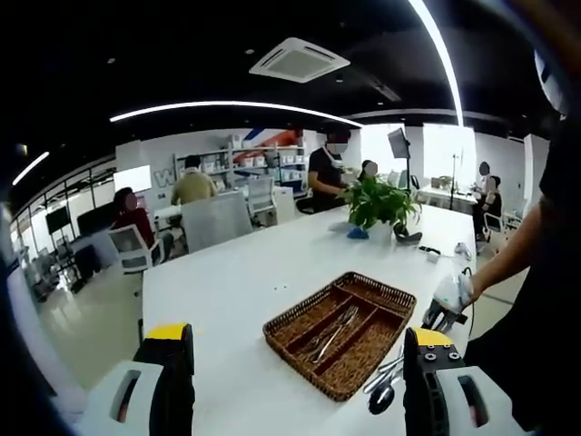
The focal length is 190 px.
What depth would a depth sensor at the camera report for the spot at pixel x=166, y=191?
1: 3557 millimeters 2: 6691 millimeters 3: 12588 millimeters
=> 1
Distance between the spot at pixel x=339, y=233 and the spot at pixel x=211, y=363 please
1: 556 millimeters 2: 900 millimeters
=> 2
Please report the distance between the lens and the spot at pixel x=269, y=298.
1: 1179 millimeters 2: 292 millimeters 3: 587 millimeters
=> 3
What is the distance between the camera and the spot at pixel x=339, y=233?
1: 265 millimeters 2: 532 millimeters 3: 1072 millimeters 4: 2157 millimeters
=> 3
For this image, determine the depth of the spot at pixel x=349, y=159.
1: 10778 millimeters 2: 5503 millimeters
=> 2
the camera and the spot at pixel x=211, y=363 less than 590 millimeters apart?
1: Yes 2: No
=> 1
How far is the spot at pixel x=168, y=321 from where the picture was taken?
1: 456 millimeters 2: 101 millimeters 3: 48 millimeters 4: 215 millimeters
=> 1
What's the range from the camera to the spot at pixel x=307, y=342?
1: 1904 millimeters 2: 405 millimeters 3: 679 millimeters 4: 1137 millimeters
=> 2
